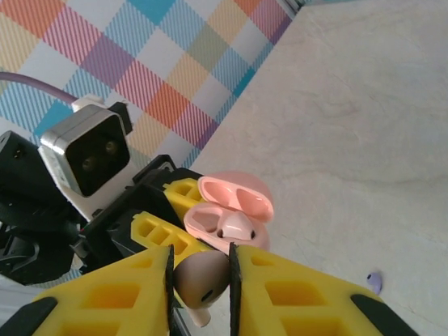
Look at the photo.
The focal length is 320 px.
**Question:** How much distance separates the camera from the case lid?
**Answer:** It's roughly 16.8cm from the lens.

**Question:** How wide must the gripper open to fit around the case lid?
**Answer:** 2.1cm

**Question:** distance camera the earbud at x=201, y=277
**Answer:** The camera is 8.2cm from the earbud at x=201, y=277.

